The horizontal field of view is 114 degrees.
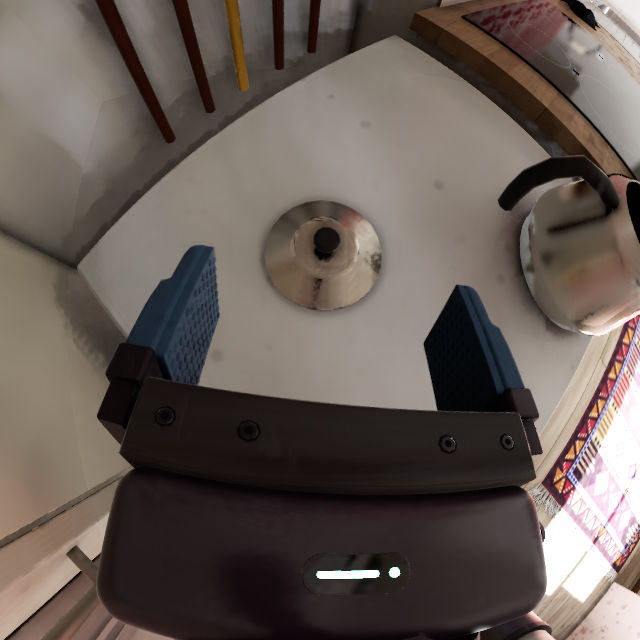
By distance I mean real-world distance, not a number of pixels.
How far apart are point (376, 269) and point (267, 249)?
10.8 centimetres

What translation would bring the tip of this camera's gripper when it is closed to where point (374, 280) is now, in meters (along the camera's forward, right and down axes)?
(0.178, 0.048, -0.030)

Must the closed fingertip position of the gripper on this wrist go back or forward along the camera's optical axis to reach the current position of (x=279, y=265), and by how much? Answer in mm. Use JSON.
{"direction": "forward", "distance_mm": 168}

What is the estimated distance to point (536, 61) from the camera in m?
0.332

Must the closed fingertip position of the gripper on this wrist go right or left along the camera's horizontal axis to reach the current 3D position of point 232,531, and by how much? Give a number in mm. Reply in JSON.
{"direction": "left", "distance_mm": 20}

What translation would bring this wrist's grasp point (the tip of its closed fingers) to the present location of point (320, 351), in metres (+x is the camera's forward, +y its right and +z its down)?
(0.169, -0.005, 0.038)

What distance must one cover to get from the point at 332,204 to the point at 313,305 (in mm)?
107

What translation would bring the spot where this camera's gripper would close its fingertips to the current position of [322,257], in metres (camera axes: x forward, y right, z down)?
(0.162, -0.003, -0.049)

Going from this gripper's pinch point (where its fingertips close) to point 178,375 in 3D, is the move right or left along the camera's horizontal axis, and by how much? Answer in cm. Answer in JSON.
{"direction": "left", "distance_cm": 4.8}

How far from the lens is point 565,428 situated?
3.876ft

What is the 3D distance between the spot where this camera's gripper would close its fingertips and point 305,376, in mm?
177

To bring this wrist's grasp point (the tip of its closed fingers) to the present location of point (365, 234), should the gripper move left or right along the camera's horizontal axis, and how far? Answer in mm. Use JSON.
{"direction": "right", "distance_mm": 40}

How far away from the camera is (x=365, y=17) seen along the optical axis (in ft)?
1.470

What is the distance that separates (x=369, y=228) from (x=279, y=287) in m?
0.109

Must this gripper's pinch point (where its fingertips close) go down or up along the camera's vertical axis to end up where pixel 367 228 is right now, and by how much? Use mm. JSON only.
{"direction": "up", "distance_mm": 84}

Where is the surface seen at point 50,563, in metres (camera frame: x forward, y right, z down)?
(0.104, -0.162, 0.146)

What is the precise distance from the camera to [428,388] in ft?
0.992

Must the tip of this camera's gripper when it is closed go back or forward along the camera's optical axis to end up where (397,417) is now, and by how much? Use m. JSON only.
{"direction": "back", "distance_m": 0.063}

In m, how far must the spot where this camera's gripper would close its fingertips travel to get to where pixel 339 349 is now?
0.175

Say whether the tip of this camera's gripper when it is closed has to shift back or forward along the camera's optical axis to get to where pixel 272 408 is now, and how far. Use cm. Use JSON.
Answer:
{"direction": "back", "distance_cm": 6.6}
